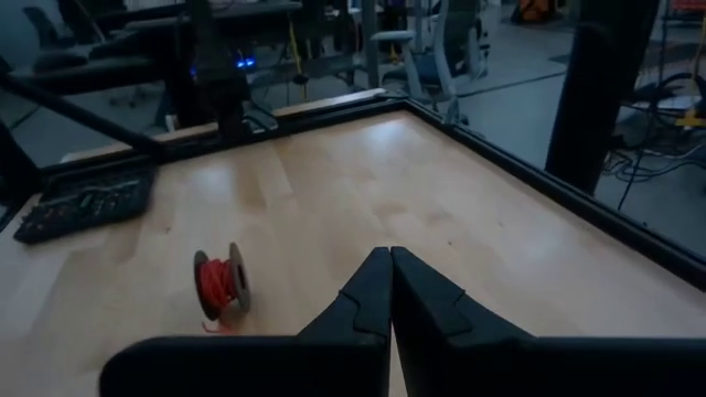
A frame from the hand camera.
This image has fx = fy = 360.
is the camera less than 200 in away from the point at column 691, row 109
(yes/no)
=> Yes
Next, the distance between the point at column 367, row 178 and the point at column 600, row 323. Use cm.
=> It comes to 34.5 cm.
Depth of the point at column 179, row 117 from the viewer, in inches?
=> The depth is 41.1 in.
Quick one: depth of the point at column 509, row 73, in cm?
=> Estimated at 379.9 cm.
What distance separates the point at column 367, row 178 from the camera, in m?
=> The camera is 0.555 m from the point at column 367, row 178.
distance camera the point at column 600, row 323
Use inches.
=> I'd estimate 12.0 in.
